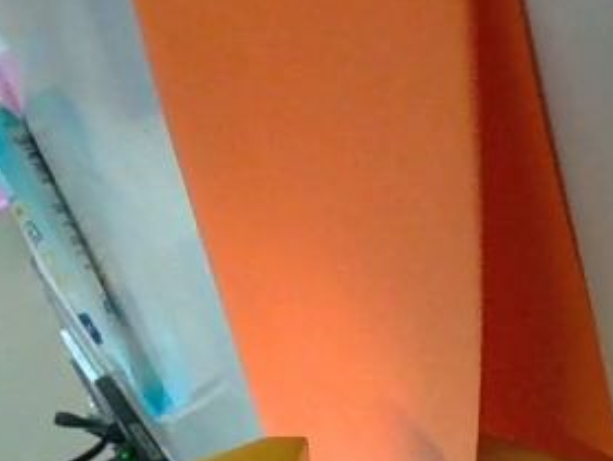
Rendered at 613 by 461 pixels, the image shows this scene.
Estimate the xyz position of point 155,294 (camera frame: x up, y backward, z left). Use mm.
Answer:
(-20, -279, 47)

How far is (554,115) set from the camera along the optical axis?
6.7cm

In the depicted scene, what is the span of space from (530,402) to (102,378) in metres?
0.550

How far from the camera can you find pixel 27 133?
38.1 cm

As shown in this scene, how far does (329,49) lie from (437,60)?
19mm

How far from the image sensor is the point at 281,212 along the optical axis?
4.83 inches

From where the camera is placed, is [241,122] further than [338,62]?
Yes

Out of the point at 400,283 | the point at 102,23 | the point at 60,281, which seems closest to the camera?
the point at 400,283

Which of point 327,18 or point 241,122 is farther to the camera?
point 241,122

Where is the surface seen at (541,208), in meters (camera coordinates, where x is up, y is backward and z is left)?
(0.002, -0.073, -0.020)

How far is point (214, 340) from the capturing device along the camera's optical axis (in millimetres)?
230

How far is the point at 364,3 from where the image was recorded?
0.081m

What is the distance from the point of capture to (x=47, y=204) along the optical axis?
37.3 centimetres

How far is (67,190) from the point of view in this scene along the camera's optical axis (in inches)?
14.00

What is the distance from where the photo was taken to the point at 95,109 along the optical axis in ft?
0.763

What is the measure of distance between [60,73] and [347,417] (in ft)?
0.539

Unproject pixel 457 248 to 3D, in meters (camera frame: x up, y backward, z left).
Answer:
(-0.002, -0.085, -0.015)

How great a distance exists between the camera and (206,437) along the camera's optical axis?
32.3 centimetres

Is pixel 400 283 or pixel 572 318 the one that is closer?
pixel 572 318

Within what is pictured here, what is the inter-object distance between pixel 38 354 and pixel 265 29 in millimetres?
757

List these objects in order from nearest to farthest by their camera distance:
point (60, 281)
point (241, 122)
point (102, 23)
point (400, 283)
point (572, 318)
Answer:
point (572, 318), point (400, 283), point (241, 122), point (102, 23), point (60, 281)

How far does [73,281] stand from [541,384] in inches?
12.11
